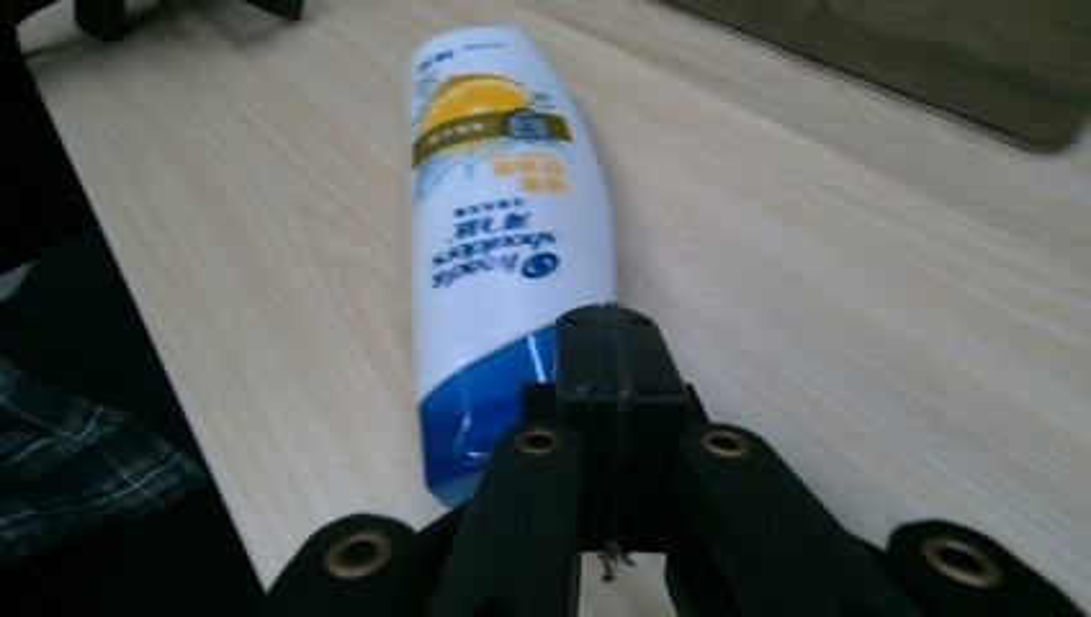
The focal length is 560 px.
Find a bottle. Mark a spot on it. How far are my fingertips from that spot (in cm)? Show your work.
Where the fingertips would meet: pixel (588, 340), depth ≈ 11.2 cm
Bottle: pixel (513, 224), depth ≈ 14.6 cm
Forward = object depth − fingertip depth = 14.6 − 11.2 = 3.4 cm
Right of the fingertips ≈ -1.7 cm
Down from the fingertips ≈ -2.8 cm
Total distance = √(forward² + right² + down²) = √(3.4² + (-1.7)² + (-2.8)²) = 4.7 cm
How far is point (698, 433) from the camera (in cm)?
7.1
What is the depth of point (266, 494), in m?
0.156
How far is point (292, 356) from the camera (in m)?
0.182
